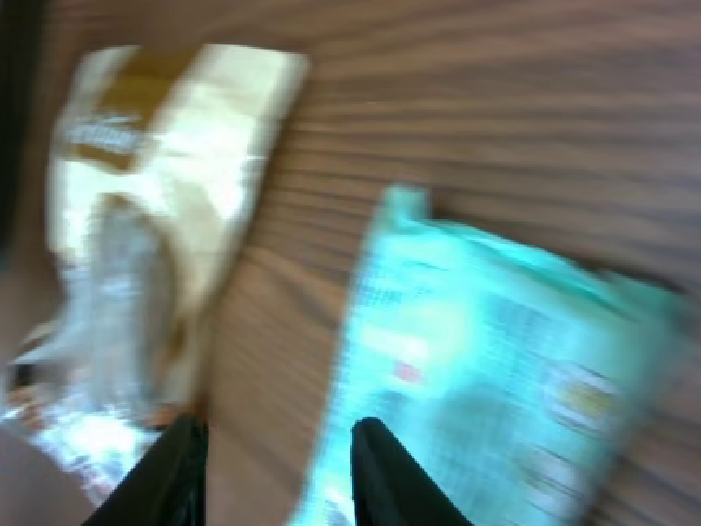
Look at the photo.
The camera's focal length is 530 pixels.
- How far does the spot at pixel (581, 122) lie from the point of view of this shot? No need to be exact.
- around 14 centimetres
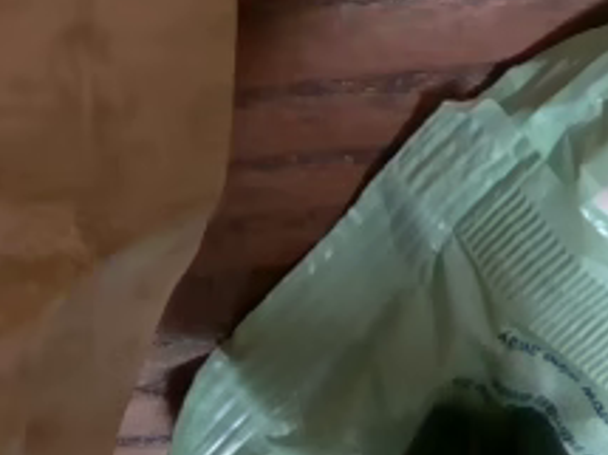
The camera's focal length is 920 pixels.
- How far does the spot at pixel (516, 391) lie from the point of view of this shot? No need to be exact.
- around 9 centimetres
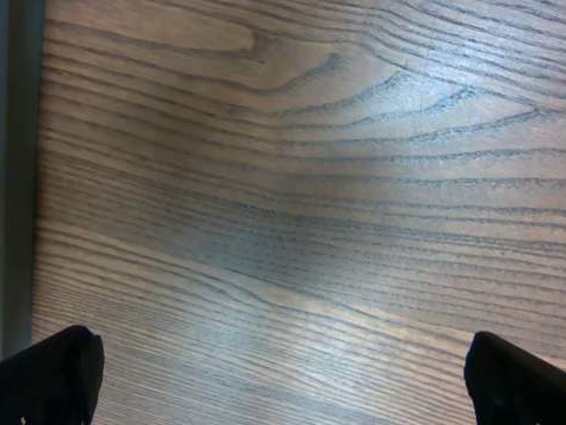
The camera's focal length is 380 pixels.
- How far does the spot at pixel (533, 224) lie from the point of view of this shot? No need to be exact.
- around 19 centimetres
